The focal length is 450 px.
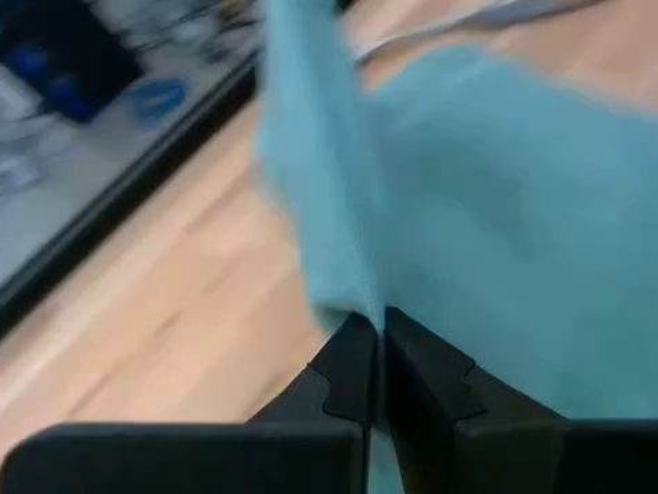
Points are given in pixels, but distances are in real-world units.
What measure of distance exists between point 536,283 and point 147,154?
0.269 m

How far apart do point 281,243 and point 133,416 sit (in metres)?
0.120

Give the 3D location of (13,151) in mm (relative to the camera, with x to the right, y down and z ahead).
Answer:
(-1661, -501, 2339)

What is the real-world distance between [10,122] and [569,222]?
3097mm

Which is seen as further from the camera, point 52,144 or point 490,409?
point 52,144

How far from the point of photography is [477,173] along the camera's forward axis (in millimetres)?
218

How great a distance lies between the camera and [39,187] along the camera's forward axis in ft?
6.731

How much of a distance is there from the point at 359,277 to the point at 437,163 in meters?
0.137

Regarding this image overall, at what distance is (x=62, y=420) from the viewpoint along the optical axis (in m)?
0.248

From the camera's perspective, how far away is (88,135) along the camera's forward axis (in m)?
2.122

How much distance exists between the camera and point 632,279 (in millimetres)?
168

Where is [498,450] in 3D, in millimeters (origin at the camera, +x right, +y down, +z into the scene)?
(18, 21, 45)

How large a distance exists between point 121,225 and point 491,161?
251 millimetres

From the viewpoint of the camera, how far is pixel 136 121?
2.018 m

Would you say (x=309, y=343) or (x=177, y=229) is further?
(x=177, y=229)

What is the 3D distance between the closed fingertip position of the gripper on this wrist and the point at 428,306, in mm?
87

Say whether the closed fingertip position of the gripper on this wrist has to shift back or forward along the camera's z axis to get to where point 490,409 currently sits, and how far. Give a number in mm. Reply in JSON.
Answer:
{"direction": "back", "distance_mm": 50}

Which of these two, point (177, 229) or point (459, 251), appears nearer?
point (459, 251)

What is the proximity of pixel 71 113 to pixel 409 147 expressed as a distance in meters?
2.369

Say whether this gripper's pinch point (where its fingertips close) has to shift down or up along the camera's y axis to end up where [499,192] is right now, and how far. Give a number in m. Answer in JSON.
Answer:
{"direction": "up", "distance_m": 0.046}

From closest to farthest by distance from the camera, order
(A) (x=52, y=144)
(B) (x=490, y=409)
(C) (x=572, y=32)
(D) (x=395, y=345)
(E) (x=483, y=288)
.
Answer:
1. (B) (x=490, y=409)
2. (D) (x=395, y=345)
3. (E) (x=483, y=288)
4. (C) (x=572, y=32)
5. (A) (x=52, y=144)

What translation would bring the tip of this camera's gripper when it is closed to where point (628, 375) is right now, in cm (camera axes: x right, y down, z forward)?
(9.4, 2.5, 4.4)

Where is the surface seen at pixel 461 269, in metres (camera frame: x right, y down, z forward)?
(0.059, 0.010, 0.196)

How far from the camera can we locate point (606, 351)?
16.0cm

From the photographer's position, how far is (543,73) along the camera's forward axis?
0.244 m

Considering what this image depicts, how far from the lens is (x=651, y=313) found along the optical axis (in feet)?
0.524

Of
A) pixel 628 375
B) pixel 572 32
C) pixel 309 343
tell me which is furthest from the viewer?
pixel 572 32
